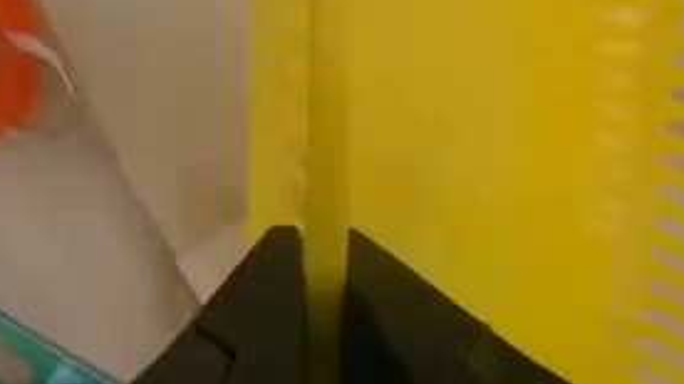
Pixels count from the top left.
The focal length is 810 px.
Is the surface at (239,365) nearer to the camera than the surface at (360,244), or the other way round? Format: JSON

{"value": "surface at (239,365)"}

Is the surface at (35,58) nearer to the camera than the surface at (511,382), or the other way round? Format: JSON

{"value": "surface at (511,382)"}

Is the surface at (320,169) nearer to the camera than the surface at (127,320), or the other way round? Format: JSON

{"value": "surface at (320,169)"}

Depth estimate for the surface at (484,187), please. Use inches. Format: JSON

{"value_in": 7.5}

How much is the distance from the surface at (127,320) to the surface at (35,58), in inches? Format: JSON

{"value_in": 2.6}

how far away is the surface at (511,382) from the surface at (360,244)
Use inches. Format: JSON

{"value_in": 1.3}

